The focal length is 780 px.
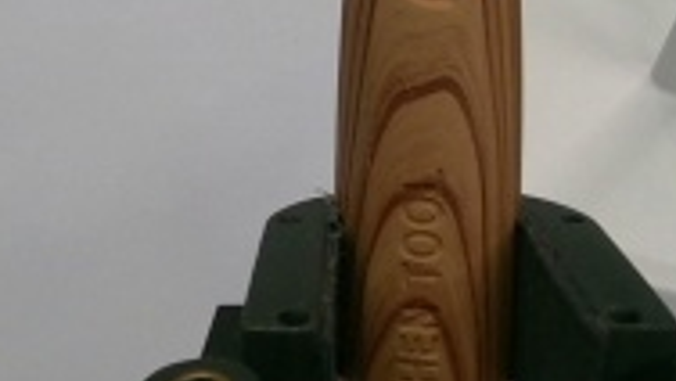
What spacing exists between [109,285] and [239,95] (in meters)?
0.095

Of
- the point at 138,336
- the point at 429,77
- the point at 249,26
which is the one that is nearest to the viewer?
the point at 429,77

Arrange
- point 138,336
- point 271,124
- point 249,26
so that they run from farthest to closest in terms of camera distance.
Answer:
point 249,26 → point 271,124 → point 138,336

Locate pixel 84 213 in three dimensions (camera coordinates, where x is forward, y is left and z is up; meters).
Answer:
(0.266, 0.086, -0.008)

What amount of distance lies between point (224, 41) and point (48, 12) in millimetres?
77

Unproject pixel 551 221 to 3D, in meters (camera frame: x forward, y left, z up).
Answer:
(0.098, -0.027, -0.004)

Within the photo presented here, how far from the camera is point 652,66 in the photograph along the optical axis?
0.316m

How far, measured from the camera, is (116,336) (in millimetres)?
236

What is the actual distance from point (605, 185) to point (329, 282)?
210mm

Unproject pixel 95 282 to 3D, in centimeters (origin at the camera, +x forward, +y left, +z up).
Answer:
(24.9, 7.7, -2.9)

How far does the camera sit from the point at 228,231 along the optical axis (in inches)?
10.36

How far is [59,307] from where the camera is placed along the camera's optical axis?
0.242 metres

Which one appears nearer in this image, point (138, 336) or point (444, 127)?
point (444, 127)

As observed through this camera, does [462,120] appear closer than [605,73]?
Yes

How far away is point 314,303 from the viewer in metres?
0.079

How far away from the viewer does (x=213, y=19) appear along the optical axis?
0.334 m

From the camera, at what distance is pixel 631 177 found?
27.6 centimetres

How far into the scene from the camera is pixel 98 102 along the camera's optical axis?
11.80 inches

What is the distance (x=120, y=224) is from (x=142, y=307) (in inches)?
1.34

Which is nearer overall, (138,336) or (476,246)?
(476,246)

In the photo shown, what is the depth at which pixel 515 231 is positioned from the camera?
0.099m

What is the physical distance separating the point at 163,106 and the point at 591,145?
0.527 feet

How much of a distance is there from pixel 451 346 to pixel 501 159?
0.078ft
